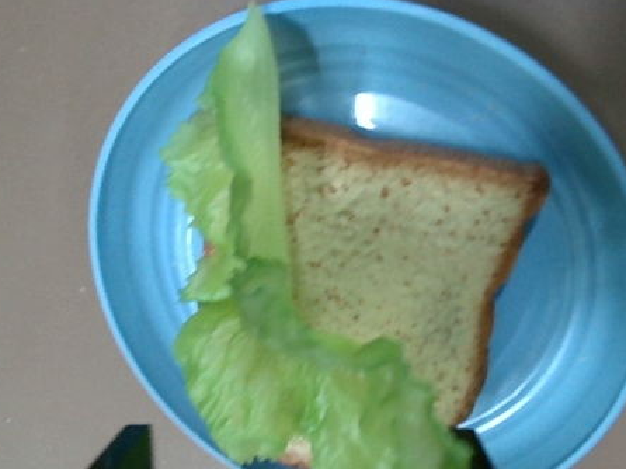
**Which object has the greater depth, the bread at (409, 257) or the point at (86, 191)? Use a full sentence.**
Between the bread at (409, 257) and the point at (86, 191), the object deeper in the scene is the point at (86, 191).

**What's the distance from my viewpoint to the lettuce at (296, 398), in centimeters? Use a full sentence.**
From where the picture was taken, the lettuce at (296, 398) is about 16.4 centimeters away.

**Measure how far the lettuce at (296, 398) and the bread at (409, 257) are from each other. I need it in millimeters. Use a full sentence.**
The distance of the lettuce at (296, 398) from the bread at (409, 257) is about 57 millimeters.

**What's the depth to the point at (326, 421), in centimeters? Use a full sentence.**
The point at (326, 421) lies at roughly 15.2 centimeters from the camera.

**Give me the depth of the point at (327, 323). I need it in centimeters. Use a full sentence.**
The range from the camera to the point at (327, 323) is 19.4 centimeters.

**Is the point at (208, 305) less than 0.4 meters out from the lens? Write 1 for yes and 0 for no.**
1

